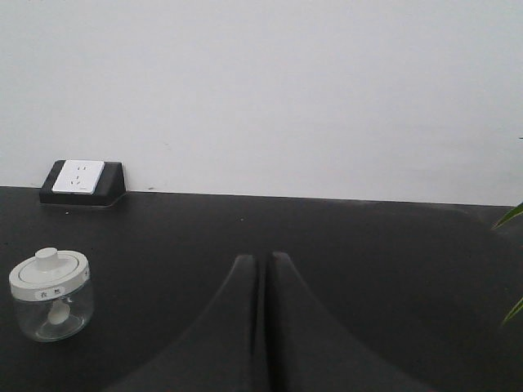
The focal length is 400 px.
For my lab report, what is the width of the wall socket @ (78,175) in cm? Digits only.
8.7
i need the depth for the wall socket @ (78,175)
(in cm) Digits only.
85.7
